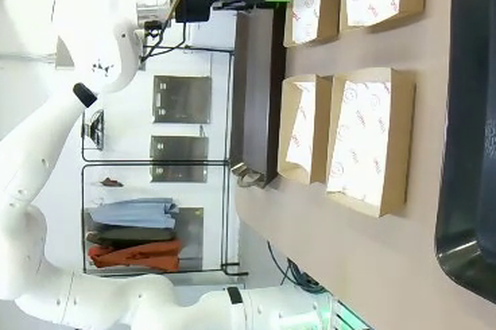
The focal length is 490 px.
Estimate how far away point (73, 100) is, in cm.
67.2
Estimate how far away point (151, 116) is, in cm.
394.3
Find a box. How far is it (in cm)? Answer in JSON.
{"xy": [368, 139], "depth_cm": 49.0}
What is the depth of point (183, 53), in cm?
393.1
